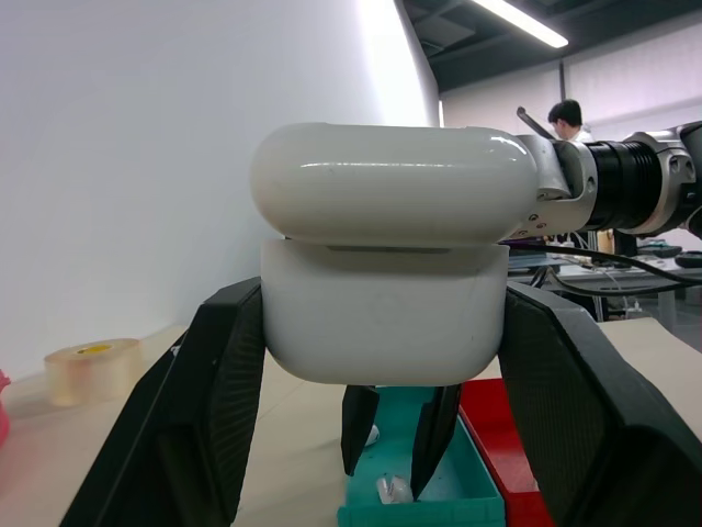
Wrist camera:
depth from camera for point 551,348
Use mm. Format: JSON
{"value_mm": 71}
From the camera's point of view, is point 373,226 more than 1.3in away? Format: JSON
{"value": true}
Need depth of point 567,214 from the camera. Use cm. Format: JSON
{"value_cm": 26.2}
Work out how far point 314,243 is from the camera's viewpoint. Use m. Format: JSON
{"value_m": 0.081}
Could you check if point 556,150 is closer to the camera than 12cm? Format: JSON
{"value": false}
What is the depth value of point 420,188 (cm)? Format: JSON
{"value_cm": 7.0}
